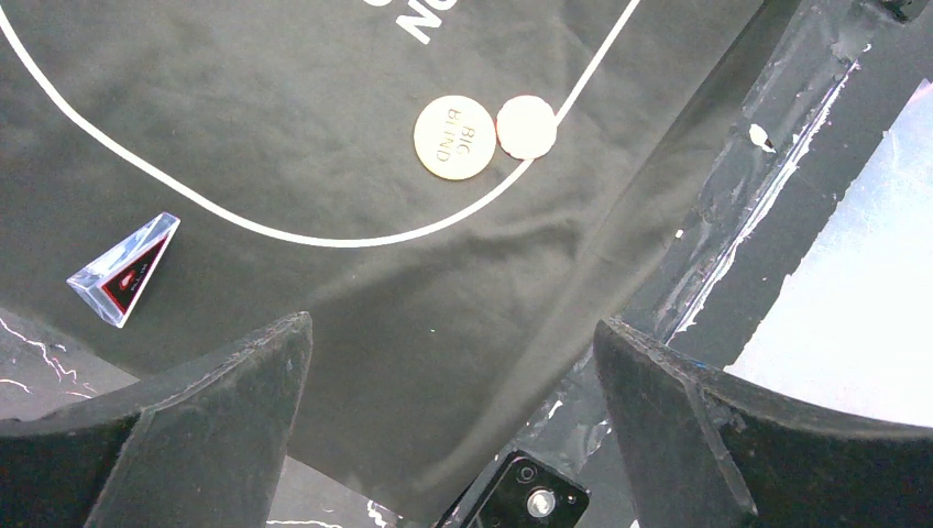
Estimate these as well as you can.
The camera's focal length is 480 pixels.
### I'd like the distance from the camera to the yellow disc at (454,127). Answer in m. A rough figure will do. Reply in plain English.
Around 0.29 m.

